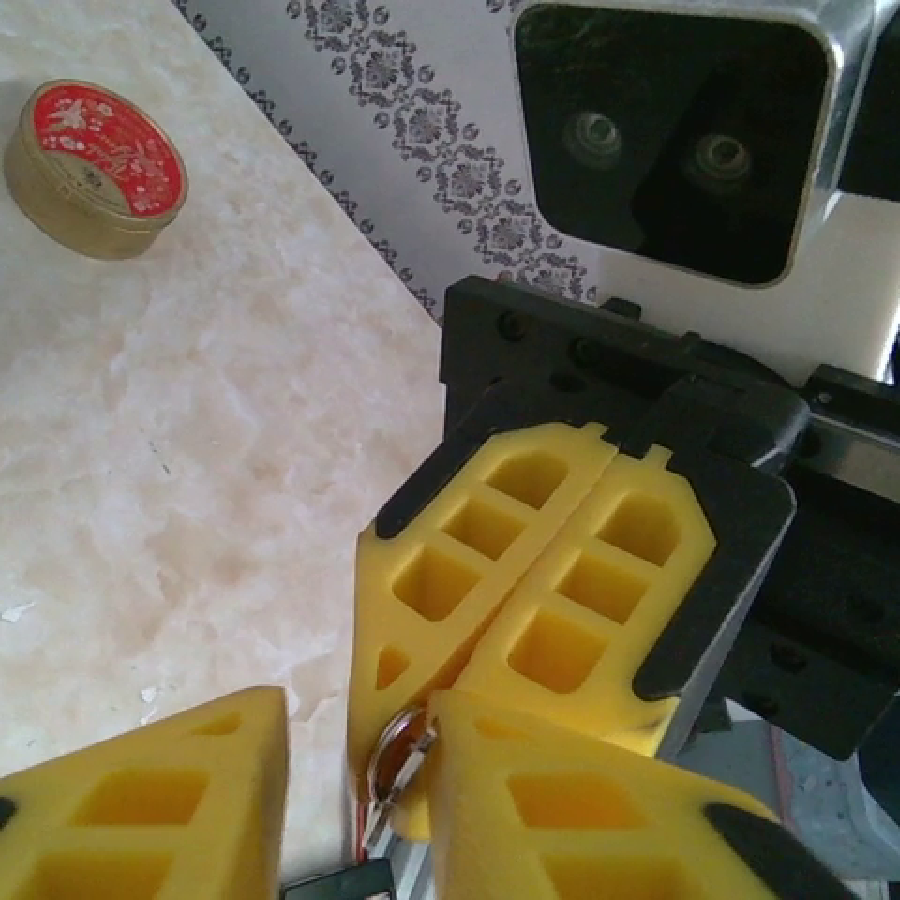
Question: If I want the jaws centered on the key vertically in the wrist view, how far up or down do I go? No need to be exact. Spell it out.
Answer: One centimetre down

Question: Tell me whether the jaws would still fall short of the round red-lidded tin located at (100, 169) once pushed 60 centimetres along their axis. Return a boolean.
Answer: False

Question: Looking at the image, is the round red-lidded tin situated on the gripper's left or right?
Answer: Left

